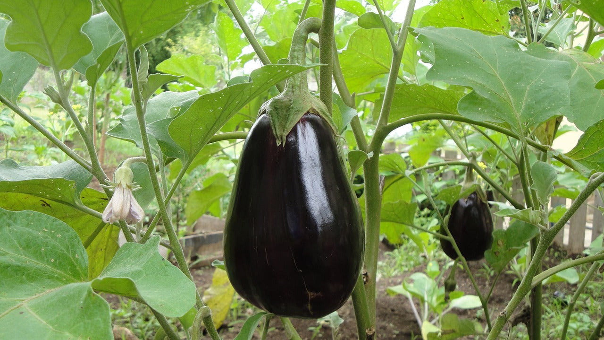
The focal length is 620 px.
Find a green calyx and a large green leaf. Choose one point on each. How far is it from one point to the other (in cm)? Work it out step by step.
Green calyx: pixel (296, 90), depth ~ 48.4 cm
Large green leaf: pixel (498, 77), depth ~ 51.3 cm
Difference across the image ~ 16.7 cm
Depth difference = 51.3 - 48.4 = 2.9 cm
Distance = sqrt(difference across the image**2 + depth difference**2) = sqrt(16.7**2 + 2.9**2) = 16.9 cm
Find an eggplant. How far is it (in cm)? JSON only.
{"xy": [294, 222], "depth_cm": 43.8}
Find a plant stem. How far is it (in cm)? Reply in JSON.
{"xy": [153, 174], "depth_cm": 46.3}
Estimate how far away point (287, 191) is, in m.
0.44
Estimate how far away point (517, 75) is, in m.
0.51
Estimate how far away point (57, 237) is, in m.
0.41
